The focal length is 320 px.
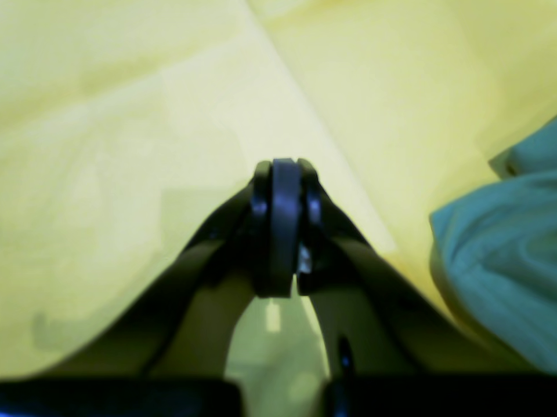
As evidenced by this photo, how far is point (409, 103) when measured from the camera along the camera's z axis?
0.636 ft

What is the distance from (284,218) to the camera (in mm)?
95

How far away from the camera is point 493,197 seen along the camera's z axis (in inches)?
6.63

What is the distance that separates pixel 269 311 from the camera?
15.4 centimetres

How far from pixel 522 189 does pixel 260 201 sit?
6.21 inches

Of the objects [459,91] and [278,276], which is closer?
[278,276]

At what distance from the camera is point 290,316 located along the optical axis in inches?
6.06

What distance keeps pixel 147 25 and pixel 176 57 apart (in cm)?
2.9

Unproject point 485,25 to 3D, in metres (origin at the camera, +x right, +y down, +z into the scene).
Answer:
(0.140, -0.124, 0.212)

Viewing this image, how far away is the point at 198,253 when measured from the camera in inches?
3.10

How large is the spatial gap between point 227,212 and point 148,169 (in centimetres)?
9.2

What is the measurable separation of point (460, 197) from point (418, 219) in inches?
1.17

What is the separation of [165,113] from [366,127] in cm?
11.6

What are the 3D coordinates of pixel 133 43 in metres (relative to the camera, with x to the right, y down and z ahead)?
(-0.086, -0.098, 0.187)

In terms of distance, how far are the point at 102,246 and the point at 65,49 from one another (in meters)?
0.120

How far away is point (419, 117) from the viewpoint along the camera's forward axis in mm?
192

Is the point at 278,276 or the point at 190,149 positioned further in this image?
the point at 190,149

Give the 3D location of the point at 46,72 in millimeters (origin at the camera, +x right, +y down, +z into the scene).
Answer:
(-131, -77, 177)

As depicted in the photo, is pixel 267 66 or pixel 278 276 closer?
pixel 278 276

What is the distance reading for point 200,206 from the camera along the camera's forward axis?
163mm

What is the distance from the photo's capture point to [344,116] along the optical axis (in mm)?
187
